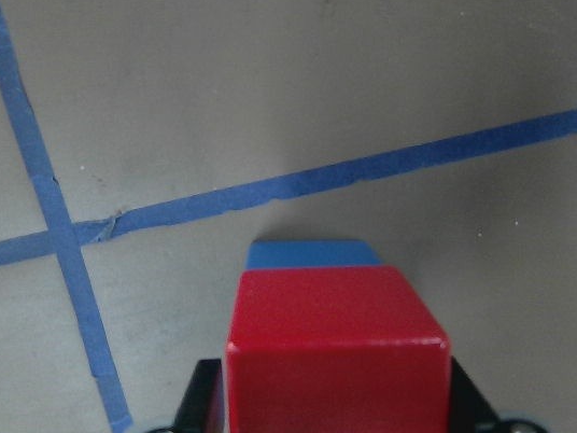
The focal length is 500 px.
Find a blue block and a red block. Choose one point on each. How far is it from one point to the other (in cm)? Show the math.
Blue block: at (312, 253), depth ~ 19.0 cm
Red block: at (336, 374), depth ~ 11.0 cm
Difference across the image ~ 1.8 cm
Depth difference = 19.0 - 11.0 = 8.0 cm
Distance = sqrt(difference across the image**2 + depth difference**2) = sqrt(1.8**2 + 8.0**2) = 8.2 cm
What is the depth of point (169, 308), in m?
0.208
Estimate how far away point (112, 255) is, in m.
0.203
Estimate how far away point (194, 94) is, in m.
0.192
